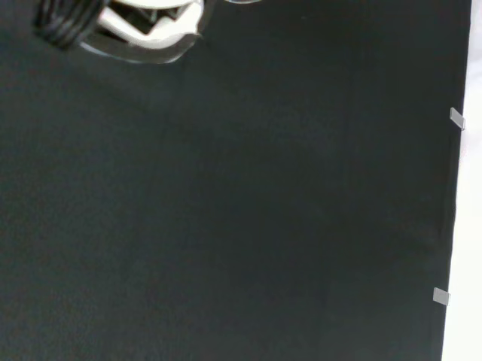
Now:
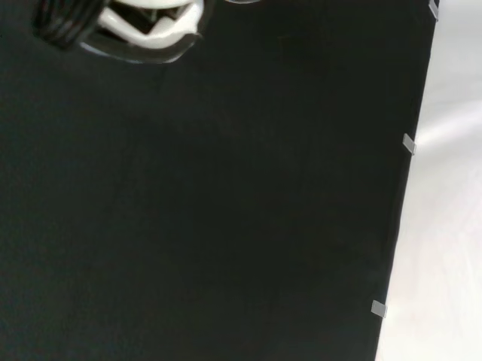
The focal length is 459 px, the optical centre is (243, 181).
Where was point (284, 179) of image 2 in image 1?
[322, 166]
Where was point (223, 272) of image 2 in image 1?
[266, 267]
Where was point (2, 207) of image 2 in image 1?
[32, 214]
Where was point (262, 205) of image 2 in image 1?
[301, 195]
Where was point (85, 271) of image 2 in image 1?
[122, 273]
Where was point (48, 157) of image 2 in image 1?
[74, 160]
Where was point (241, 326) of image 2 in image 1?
[291, 322]
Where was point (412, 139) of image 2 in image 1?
[460, 113]
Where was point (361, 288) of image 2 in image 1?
[420, 276]
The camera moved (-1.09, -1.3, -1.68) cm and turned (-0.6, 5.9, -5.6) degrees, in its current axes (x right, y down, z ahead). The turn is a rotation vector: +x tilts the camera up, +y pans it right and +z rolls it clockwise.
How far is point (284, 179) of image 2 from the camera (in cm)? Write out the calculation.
Match in image 1: (322, 166)
Lens distortion: small
Without the rotation = (322, 166) rotated by (0.6, -5.9, 5.6) degrees = (275, 167)
Parallax in y = 167 − 179 = -12 px
Pixels from centre = 167 − 181 = -14 px
Depth = (focal length × move down − pixels from centre × move ahead) / parallax = (459 × (-1.3) − (-14) × (-1.68)) / (-12) = (-596.7 − 23.52) / (-12) = -620.22 / (-12) = 51.7 cm
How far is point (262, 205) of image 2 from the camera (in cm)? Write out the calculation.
Match in image 1: (301, 195)
Lens distortion: small
Without the rotation = (301, 195) rotated by (0.6, -5.9, 5.6) degrees = (252, 193)
Parallax in y = 193 − 205 = -12 px
Pixels from centre = 193 − 181 = 12 px
Depth = (focal length × move down − pixels from centre × move ahead) / parallax = (459 × (-1.3) − 12 × (-1.68)) / (-12) = (-596.7 − (-20.16)) / (-12) = -576.54 / (-12) = 48.0 cm
